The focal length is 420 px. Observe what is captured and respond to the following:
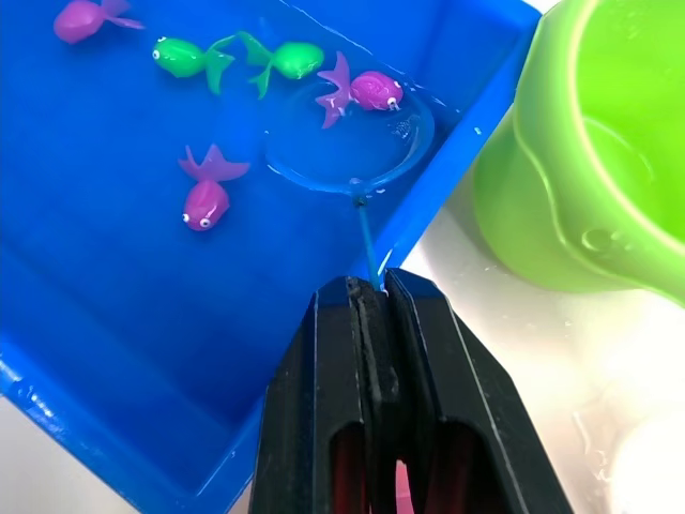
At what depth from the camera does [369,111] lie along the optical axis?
0.188m

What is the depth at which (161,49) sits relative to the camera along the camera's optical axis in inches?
7.27

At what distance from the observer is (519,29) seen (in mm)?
139

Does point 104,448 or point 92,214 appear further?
point 92,214

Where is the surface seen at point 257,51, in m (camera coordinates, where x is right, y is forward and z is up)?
(-0.039, 0.193, 0.093)

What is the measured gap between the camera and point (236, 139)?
18.5cm

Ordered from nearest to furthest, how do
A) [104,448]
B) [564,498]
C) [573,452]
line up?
[564,498] → [104,448] → [573,452]

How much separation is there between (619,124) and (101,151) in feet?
0.781

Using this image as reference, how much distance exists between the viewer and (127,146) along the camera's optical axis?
18.4cm

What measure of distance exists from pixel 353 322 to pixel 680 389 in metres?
0.188

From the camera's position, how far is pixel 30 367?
10.6cm

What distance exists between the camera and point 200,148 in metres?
0.184

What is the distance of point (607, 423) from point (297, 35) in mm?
220

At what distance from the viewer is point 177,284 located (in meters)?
0.171

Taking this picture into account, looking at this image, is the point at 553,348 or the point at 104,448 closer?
the point at 104,448

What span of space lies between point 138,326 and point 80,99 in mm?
109

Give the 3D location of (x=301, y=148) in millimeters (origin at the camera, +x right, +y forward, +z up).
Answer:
(-18, 185, 46)

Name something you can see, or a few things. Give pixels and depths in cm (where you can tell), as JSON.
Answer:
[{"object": "net", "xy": [350, 150]}, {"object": "pink fish", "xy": [369, 90], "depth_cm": 18.2}, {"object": "tub", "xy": [97, 354]}]
